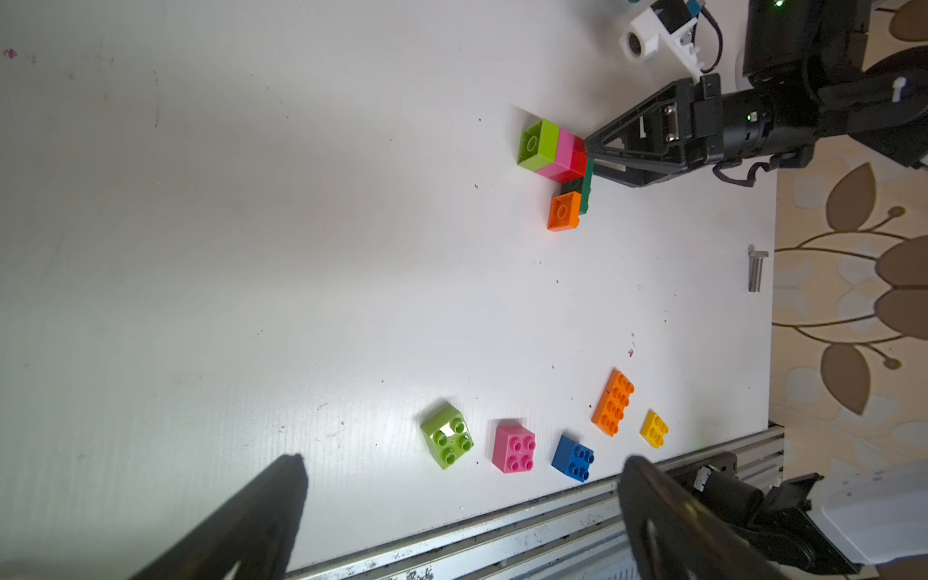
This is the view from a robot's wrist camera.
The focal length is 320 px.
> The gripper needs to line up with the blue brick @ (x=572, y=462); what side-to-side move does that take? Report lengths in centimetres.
right: 11 centimetres
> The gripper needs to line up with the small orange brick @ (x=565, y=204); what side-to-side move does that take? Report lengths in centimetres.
right: 10 centimetres
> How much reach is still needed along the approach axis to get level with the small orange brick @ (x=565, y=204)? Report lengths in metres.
0.26 metres
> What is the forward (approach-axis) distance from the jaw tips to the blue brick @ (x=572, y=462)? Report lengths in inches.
6 inches
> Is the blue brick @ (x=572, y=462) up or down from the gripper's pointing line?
down
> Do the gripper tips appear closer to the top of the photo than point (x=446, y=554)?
yes
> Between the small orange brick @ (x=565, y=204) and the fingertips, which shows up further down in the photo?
the fingertips
